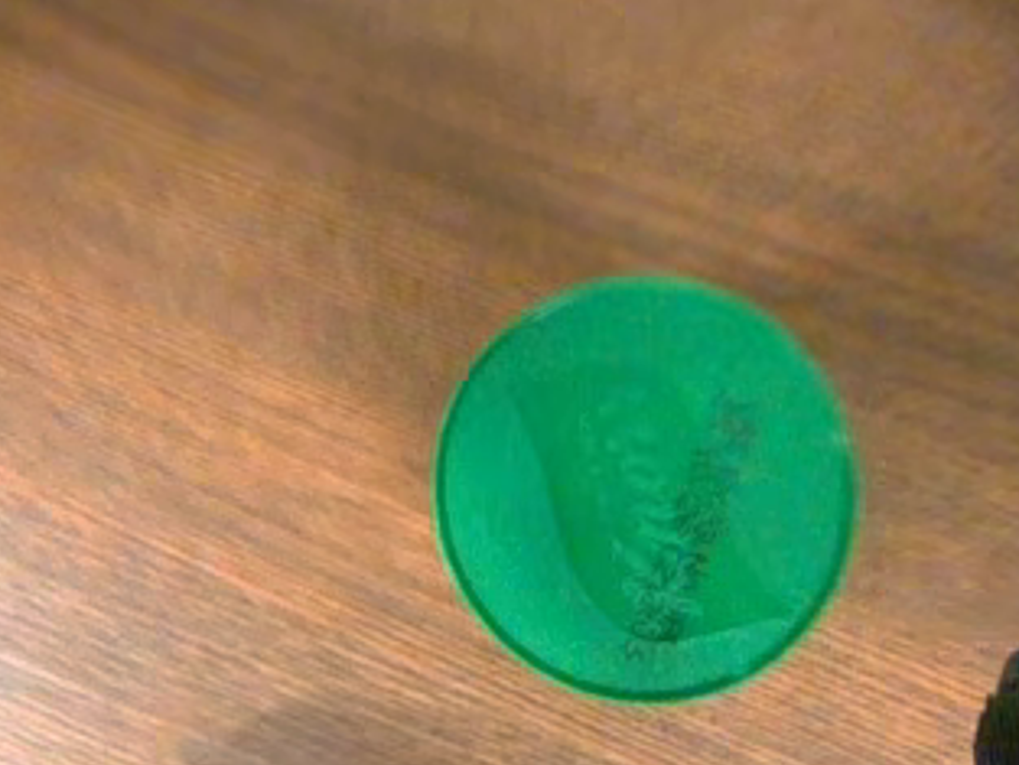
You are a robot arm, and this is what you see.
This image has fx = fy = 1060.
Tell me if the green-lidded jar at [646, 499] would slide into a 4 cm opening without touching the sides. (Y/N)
N
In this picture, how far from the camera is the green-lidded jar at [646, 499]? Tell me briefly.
Maybe 16.0 cm.
